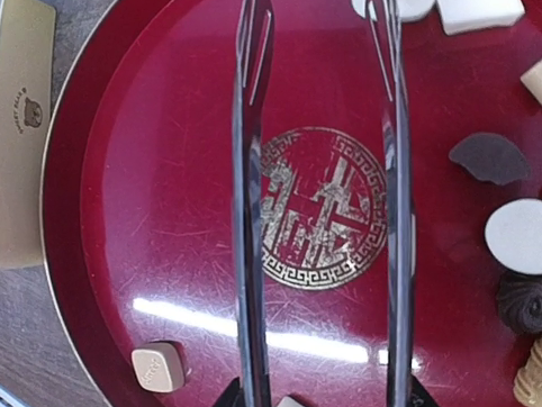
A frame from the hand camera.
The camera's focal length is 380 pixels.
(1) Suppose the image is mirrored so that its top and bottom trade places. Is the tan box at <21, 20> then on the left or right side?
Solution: left
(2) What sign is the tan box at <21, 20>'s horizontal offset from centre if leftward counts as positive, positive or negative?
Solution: positive
